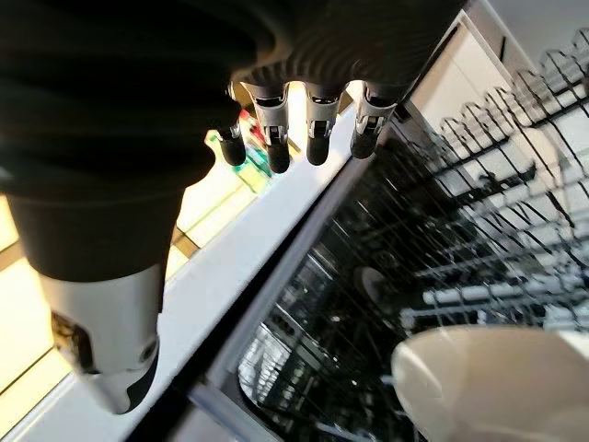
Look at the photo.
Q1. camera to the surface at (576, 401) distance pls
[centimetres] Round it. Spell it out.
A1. Fourteen centimetres

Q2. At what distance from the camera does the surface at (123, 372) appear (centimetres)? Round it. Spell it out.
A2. Eight centimetres

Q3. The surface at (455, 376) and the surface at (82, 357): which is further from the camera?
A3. The surface at (455, 376)

